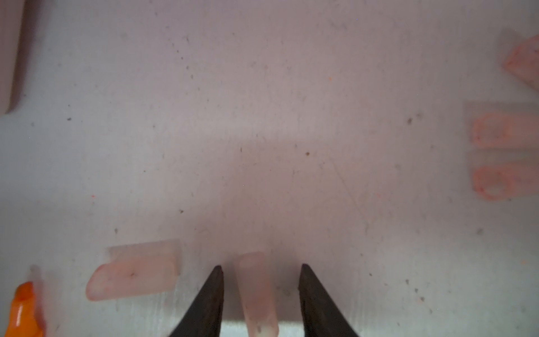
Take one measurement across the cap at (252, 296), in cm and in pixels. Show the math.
Physical span ≈ 1.7 cm
Opposite edges: (240, 299), (273, 292)
Apparent span = √((273 − 240)² + (299 − 292)²) = 34 px
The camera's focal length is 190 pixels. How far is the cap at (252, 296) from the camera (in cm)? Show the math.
Distance from the camera = focal length × physical span / apparent span = 190 × 1.7 / 34 = 9.5 cm
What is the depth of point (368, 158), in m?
0.095
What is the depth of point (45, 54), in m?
0.096
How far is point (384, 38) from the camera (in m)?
0.094
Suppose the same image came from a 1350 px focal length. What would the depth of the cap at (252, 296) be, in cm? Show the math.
Distance from the camera = focal length × physical span / apparent span = 1350 × 1.7 / 34 = 67.5 cm
